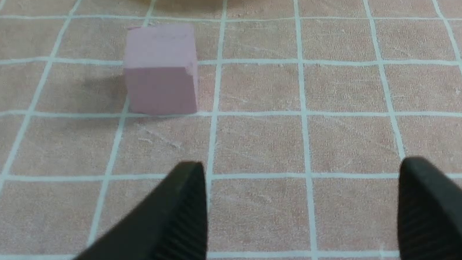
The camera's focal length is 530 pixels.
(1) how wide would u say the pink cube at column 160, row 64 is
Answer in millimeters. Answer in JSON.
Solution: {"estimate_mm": 35}
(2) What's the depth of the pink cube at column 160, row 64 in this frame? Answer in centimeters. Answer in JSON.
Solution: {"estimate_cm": 26.1}
